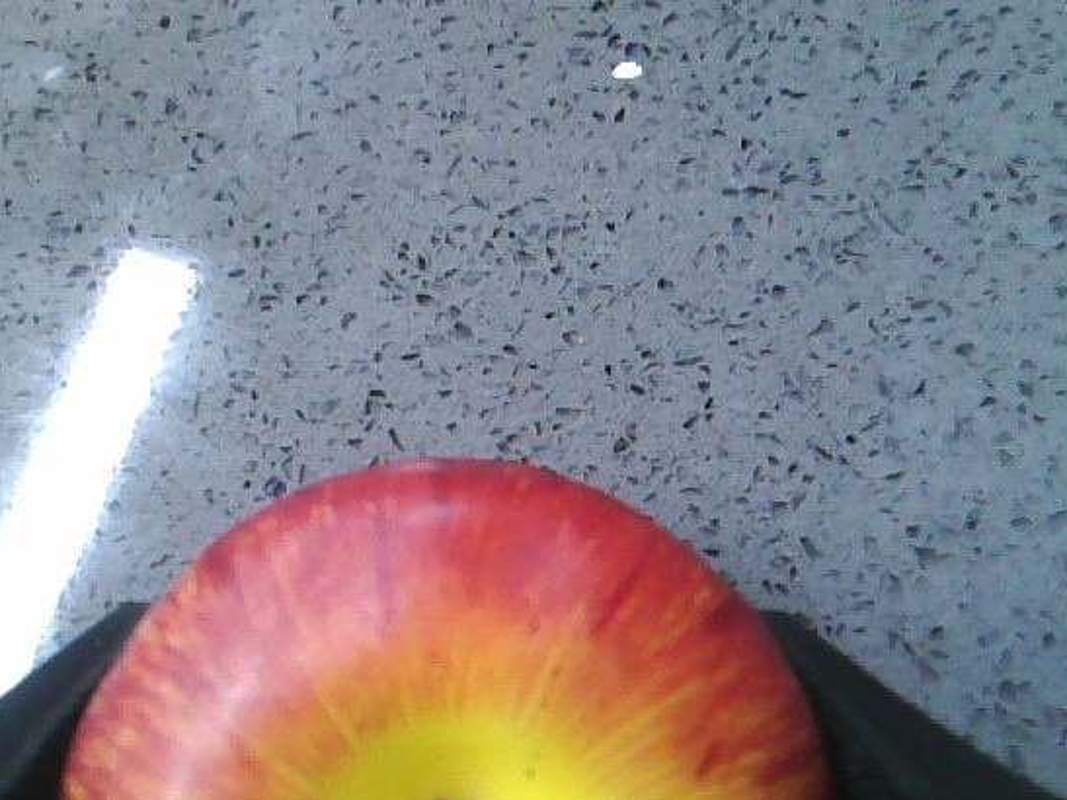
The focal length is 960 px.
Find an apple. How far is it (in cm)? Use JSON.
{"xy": [447, 697], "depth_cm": 7.8}
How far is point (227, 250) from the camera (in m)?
0.160
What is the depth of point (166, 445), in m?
0.152
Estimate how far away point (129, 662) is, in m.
0.086
